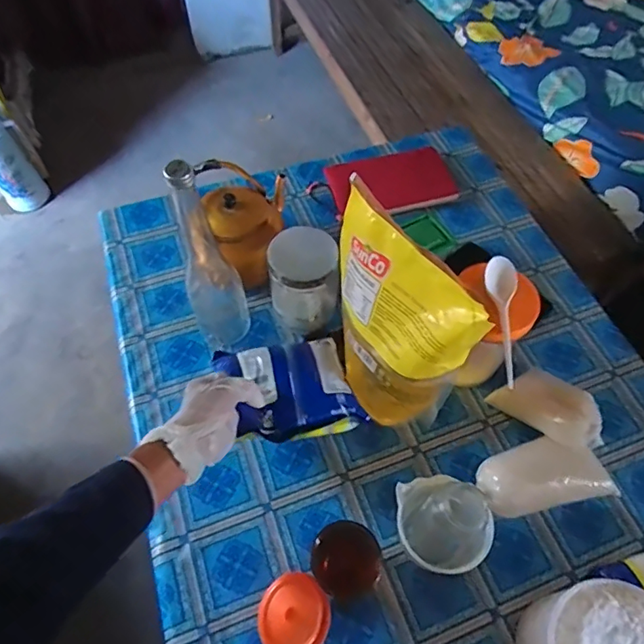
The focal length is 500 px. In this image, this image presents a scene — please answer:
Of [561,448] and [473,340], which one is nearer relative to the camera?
[473,340]

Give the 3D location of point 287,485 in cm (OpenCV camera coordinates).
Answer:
(-4.2, 19.8, 60.9)

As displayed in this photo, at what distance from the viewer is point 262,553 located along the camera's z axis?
0.567 meters

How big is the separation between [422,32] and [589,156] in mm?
666

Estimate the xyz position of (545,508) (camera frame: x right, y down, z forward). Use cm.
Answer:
(25.3, 21.2, 57.1)

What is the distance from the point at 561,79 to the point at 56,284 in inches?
60.55

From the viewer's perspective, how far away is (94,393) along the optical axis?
1366 mm

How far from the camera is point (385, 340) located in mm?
538

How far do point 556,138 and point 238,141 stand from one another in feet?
3.353

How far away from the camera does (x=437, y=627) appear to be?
0.529 m

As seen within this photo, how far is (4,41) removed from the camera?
5.717ft

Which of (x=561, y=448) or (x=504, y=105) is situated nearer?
(x=561, y=448)

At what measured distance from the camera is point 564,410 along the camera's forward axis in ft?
1.896

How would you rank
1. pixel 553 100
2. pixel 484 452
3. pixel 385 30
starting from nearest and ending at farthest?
pixel 484 452, pixel 553 100, pixel 385 30

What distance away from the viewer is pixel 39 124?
1.671m

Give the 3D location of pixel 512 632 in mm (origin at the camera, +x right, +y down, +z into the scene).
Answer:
(198, 322, 523)

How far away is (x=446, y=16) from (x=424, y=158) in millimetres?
998

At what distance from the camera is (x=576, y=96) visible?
1.283m

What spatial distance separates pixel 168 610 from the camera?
0.538m

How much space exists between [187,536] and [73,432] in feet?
3.017

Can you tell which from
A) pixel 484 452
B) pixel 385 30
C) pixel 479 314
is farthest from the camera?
pixel 385 30

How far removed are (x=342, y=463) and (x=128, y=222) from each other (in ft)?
1.702

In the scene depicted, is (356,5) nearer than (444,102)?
No
